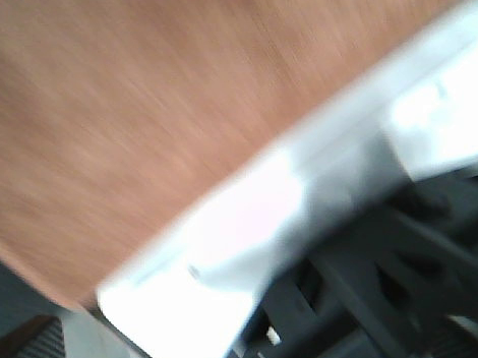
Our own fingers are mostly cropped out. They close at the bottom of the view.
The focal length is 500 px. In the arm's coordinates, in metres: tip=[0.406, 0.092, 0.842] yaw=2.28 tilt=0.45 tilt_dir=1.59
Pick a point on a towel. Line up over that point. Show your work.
Towel: at (129, 120)
Spot straight below the gripper: (157, 152)
Error right in the picture ≈ -0.010 m
Error up in the picture ≈ 0.015 m
Picture right, in the arm's axes = (cos(yaw), sin(yaw)) = (cos(2.28), sin(2.28)) = (-0.651, 0.759)
Picture up, in the arm's axes = (-sin(yaw), cos(yaw)) = (-0.759, -0.651)
Move = error right × picture right + error up × picture up = -0.010 × (-0.651, 0.759) + 0.015 × (-0.759, -0.651) = (-0.005, -0.017) m
Target = tip + move = (0.406, 0.092) + (-0.005, -0.017) = (0.401, 0.075) m
Distance to move = √((-0.005)² + (-0.017)²) = 0.018 m
Already lined up (within 0.02 m)? 0.018 < 0.02, so yes
